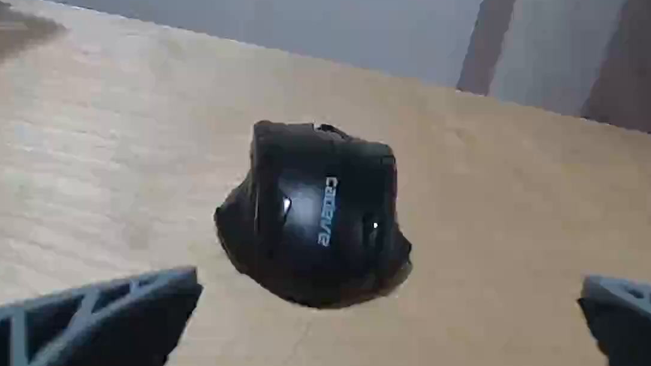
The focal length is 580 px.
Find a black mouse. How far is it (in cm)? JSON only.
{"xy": [317, 213], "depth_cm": 19.8}
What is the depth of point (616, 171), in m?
0.415
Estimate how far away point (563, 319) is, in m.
0.218
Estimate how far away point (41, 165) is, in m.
0.225
